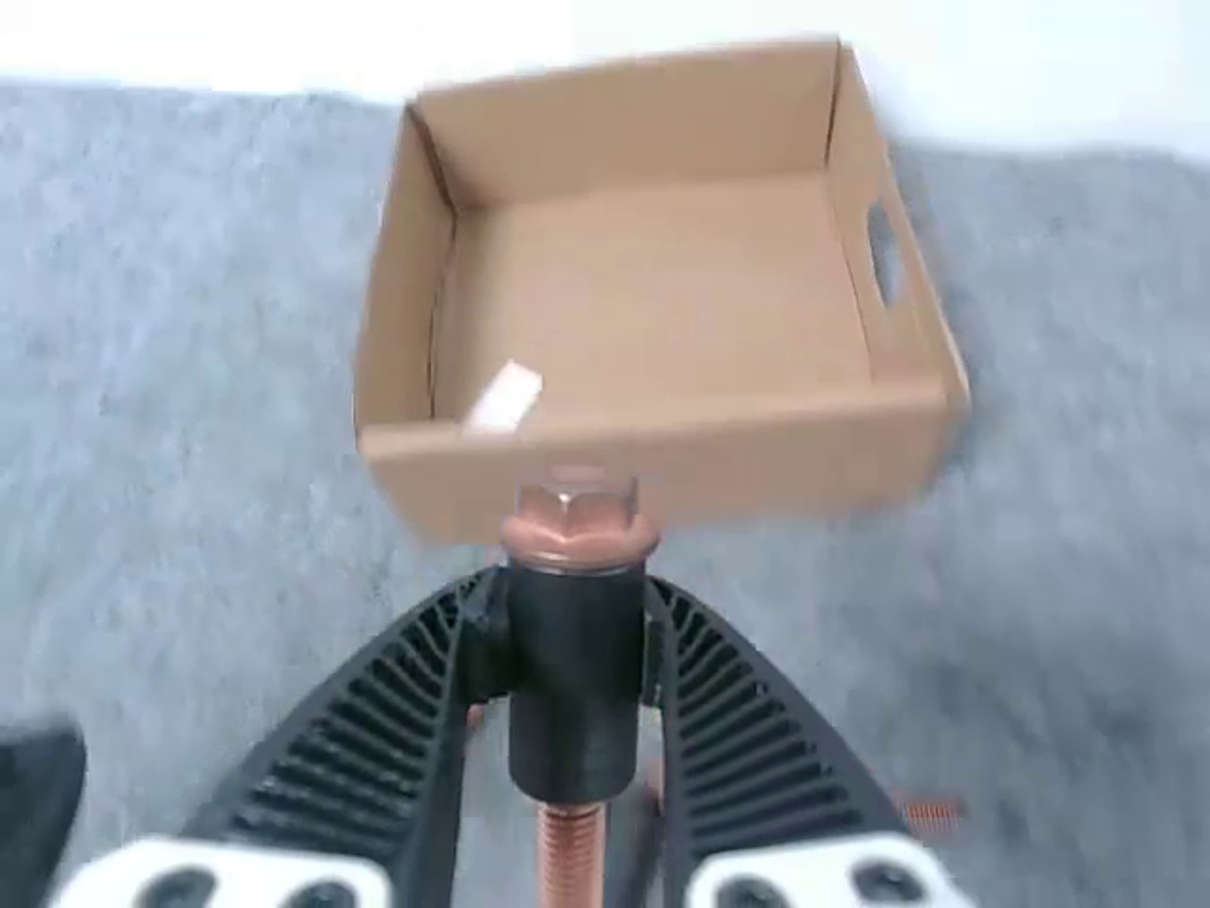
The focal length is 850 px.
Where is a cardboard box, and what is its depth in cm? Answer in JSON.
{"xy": [643, 454], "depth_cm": 26.5}
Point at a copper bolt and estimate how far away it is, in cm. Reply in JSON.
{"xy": [573, 526], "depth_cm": 11.5}
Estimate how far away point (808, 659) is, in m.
0.288
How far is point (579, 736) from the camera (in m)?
0.124
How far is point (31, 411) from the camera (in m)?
0.382
